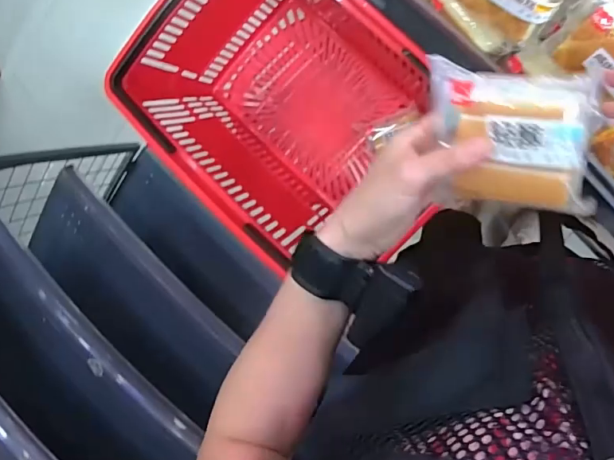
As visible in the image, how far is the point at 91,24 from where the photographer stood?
2076 millimetres

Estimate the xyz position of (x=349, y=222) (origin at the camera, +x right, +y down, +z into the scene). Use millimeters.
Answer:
(28, -5, 323)

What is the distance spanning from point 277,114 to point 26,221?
0.707m

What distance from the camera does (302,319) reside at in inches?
13.84

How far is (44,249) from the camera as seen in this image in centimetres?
110.5

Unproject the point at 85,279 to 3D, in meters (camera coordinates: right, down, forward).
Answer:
(-0.542, 0.111, 1.092)

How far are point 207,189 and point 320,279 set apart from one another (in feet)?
1.184

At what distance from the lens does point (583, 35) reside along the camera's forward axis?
33.1 centimetres

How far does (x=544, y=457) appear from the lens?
0.157 metres

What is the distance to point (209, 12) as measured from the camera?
2.303 feet

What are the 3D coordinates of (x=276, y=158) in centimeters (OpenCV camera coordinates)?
(-5.7, -12.9, 88.5)

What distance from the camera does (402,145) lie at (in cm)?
32.4

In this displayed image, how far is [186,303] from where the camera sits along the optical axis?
3.215 ft

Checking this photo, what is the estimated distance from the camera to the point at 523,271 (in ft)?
1.082
